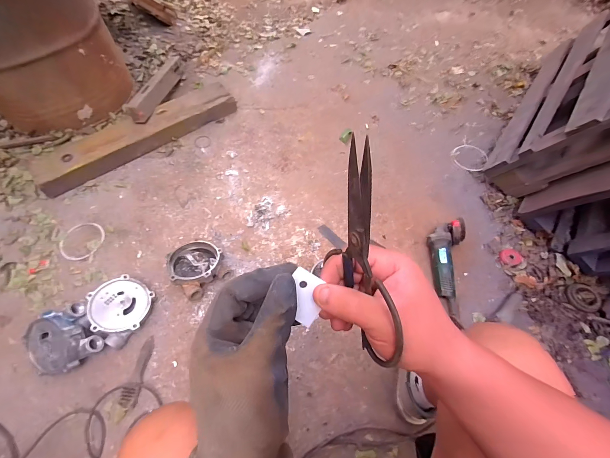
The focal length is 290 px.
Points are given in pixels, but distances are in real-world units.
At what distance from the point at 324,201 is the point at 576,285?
3.079 ft

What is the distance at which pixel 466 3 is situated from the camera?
210.5cm

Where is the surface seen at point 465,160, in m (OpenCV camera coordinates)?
(0.719, -0.308, 1.286)

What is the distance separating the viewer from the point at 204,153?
125.4 centimetres

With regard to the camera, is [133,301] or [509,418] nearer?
[509,418]

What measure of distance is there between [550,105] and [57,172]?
1.919 meters

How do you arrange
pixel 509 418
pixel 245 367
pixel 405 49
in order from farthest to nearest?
1. pixel 405 49
2. pixel 509 418
3. pixel 245 367

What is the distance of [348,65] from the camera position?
161.5 cm

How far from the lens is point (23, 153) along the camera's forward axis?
120.8 cm

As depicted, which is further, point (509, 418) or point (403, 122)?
point (403, 122)

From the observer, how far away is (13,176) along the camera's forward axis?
45.41 inches

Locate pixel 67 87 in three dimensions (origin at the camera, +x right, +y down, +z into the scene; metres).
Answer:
(-0.953, -0.568, 1.150)

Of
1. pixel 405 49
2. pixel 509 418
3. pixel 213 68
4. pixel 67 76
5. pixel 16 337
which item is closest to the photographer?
pixel 509 418

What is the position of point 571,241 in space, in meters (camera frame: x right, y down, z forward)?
(0.994, 0.046, 1.071)

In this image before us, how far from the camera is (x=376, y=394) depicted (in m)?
0.830

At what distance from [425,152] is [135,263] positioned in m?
1.297

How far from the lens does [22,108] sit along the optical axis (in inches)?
43.54

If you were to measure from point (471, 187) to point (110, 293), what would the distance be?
137.8 cm

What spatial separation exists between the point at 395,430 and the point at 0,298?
1278 mm

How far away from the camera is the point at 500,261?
1059 millimetres

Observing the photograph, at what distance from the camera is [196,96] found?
4.440ft

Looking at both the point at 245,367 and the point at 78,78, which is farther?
the point at 78,78

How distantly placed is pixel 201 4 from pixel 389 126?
5.289ft
